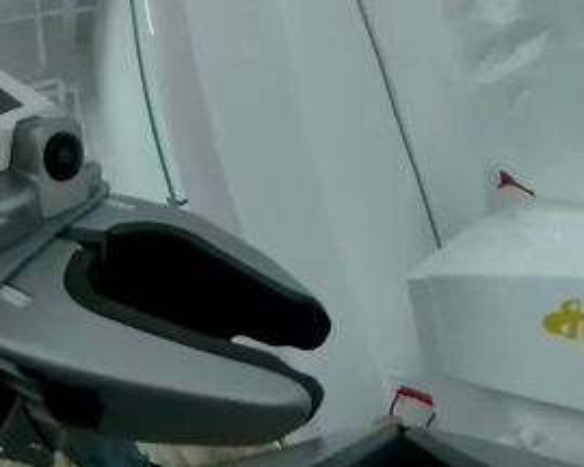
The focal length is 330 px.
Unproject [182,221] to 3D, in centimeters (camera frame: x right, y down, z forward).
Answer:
(-4.9, -0.6, 15.3)

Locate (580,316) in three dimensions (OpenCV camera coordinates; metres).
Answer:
(0.170, 0.048, 0.140)

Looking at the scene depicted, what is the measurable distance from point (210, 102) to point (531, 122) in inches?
23.64

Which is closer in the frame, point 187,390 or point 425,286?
point 187,390

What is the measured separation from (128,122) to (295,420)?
2670mm

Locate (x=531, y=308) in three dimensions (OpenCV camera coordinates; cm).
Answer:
(15.2, 4.7, 16.8)

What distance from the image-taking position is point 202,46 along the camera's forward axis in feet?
2.13

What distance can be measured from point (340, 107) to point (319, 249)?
0.32 metres

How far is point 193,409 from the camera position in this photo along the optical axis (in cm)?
6.8

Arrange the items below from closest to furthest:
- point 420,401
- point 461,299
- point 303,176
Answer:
1. point 461,299
2. point 420,401
3. point 303,176

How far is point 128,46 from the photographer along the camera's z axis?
6.691ft

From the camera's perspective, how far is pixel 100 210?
5.42 inches

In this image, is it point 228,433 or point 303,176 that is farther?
point 303,176

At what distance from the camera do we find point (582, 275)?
13.8cm

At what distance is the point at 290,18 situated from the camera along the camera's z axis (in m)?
0.70

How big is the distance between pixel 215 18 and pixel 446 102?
514mm

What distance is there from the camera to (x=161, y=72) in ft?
2.03

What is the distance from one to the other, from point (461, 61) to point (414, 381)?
72.2 centimetres

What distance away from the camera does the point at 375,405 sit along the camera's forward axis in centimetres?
83.6

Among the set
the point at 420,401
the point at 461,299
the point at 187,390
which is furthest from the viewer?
the point at 420,401

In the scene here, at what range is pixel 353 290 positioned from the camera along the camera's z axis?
79.9 centimetres

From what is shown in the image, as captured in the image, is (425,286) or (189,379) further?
(425,286)

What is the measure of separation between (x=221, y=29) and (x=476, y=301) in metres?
0.72
